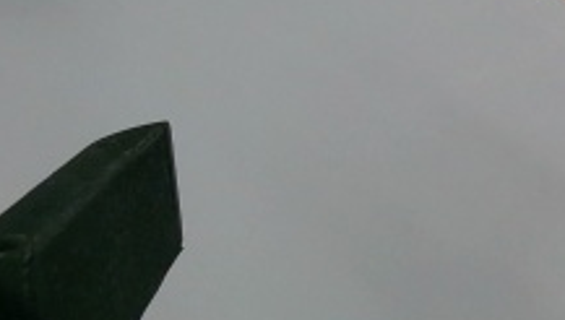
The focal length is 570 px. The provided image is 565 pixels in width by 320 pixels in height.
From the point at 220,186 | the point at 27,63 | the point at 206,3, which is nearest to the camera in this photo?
the point at 220,186

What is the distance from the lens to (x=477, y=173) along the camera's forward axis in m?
0.31

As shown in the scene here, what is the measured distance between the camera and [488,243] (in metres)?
0.29

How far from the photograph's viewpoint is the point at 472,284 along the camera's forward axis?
0.28 meters

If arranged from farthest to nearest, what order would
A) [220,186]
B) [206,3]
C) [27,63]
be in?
[206,3], [27,63], [220,186]

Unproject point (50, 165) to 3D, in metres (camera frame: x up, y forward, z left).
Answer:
(-0.002, 0.316, 0.117)

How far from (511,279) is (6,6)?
1.123 ft

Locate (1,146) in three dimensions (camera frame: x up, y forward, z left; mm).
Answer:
(8, 321, 143)

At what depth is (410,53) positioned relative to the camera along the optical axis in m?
0.36

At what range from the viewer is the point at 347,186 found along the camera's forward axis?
30.9 cm

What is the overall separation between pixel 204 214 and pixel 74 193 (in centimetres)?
22.5

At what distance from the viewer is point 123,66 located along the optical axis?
35.3 centimetres

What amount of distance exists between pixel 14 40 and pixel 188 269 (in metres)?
0.19

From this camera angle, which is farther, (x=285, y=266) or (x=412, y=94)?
(x=412, y=94)

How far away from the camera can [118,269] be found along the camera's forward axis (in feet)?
0.27

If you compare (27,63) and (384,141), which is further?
(27,63)

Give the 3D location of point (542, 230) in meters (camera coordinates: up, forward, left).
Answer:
(-0.039, 0.295, -0.142)

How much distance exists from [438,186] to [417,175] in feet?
0.04

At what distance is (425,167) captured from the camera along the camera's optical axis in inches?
12.46

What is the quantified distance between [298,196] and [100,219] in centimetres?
23.0

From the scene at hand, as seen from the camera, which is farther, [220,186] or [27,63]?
[27,63]

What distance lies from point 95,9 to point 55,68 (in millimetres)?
53

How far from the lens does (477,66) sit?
36.0 centimetres
